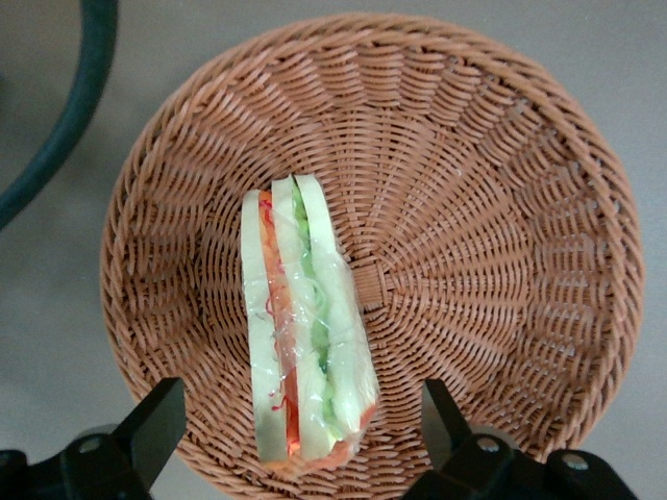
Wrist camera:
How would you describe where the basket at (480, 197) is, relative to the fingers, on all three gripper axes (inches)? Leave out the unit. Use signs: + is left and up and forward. [-3.9, 2.9, 3.6]
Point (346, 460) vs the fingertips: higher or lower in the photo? lower
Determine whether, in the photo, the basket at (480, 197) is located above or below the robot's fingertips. above
